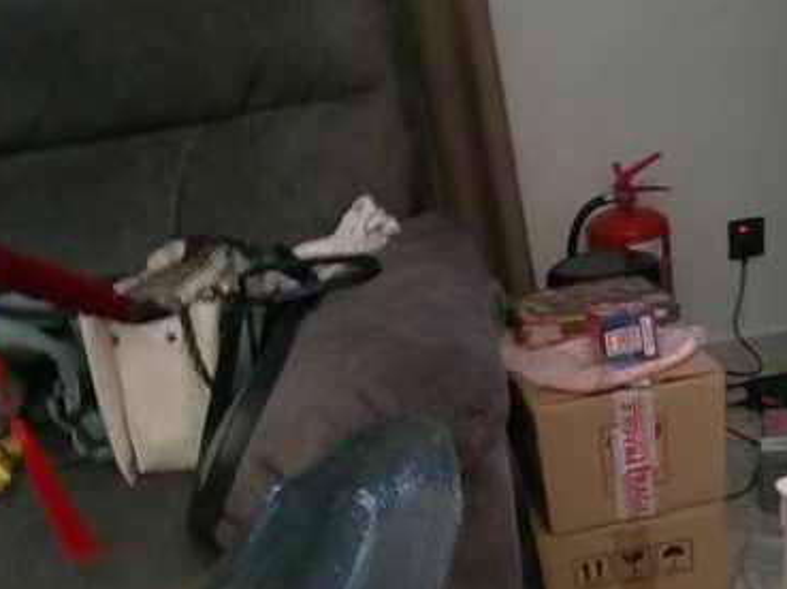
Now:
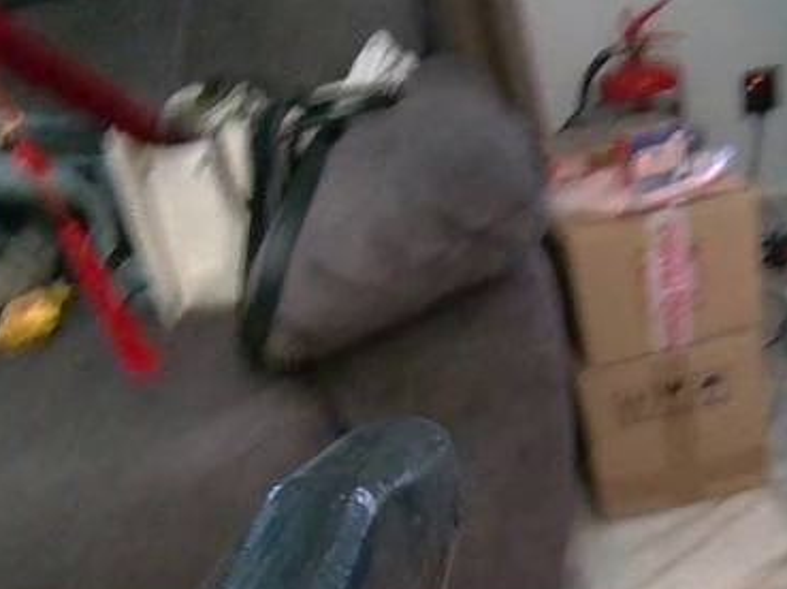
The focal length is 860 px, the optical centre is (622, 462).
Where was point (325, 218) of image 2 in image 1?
[281, 413]
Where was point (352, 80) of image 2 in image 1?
[332, 246]
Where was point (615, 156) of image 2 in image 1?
[587, 328]
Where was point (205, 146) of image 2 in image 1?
[174, 321]
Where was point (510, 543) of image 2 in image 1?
out of view
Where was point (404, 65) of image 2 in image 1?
[385, 230]
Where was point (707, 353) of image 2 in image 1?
[669, 525]
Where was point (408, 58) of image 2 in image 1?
[390, 224]
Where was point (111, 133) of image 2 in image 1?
[81, 310]
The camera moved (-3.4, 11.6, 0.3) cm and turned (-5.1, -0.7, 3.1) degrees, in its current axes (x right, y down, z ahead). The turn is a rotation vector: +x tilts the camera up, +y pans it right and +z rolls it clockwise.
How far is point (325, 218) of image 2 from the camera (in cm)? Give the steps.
In image 1: (281, 413)
Lens distortion: small
With the camera's turn undone = (281, 413) rotated by (5.1, 0.7, -3.1) degrees = (286, 354)
Disparity in y = 354 − 218 = 136 px
Pixels from centre = 354 − 462 = -108 px
Depth = (focal length × move down − pixels from centre × move ahead) / disparity = (860 × 11.6 − (-108) × 0.3) / 136 = (9976 − (-32.4)) / 136 = 10008.4 / 136 = 73.6 cm
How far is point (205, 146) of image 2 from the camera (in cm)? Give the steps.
In image 1: (174, 321)
Lens distortion: small
With the camera's turn undone = (174, 321) rotated by (5.1, 0.7, -3.1) degrees = (170, 267)
Disparity in y = 267 − 146 = 121 px
Pixels from centre = 267 − 462 = -195 px
Depth = (focal length × move down − pixels from centre × move ahead) / disparity = (860 × 11.6 − (-195) × 0.3) / 121 = (9976 − (-58.5)) / 121 = 10034.5 / 121 = 82.9 cm
